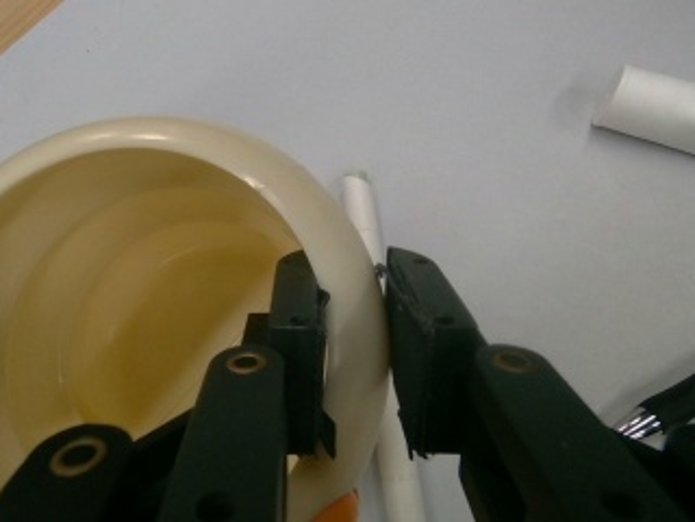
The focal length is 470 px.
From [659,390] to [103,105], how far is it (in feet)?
0.892

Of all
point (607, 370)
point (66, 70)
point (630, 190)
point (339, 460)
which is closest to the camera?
point (339, 460)

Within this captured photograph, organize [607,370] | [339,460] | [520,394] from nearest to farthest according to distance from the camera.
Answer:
1. [520,394]
2. [339,460]
3. [607,370]

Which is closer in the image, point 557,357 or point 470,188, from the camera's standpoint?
point 557,357

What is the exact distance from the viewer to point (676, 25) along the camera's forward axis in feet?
0.755

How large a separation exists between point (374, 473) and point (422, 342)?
4.47 inches

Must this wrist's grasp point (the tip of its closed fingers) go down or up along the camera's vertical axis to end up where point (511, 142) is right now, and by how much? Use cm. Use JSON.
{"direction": "up", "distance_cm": 5.9}

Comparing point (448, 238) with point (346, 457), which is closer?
point (346, 457)

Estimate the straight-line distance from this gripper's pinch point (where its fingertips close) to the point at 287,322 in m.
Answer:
0.040

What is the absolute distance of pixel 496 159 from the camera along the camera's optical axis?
0.691 feet

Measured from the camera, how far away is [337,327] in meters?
0.089

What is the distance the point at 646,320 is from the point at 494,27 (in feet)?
0.493

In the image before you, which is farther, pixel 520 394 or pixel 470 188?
pixel 470 188

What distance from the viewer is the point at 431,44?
0.766 feet

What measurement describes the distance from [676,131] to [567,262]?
0.215ft

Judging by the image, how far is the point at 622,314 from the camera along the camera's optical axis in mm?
186

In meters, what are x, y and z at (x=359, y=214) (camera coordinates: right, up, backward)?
(0.004, 0.019, -0.194)

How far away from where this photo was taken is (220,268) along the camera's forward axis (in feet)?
0.548

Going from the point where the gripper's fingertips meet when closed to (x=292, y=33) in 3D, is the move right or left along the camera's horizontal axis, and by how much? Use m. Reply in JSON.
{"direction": "left", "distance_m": 0.028}

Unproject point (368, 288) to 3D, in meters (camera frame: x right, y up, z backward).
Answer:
(0.004, -0.005, -0.093)

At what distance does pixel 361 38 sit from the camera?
23.7 cm

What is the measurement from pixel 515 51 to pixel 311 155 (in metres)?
0.109

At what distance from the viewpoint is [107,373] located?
0.158m

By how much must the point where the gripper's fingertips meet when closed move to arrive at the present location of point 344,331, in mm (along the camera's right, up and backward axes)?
(0, -6, 25)

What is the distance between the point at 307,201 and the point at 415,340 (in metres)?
0.035

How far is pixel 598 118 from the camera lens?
205 millimetres

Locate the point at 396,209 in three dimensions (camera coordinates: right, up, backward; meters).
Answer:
(0.020, 0.022, -0.205)
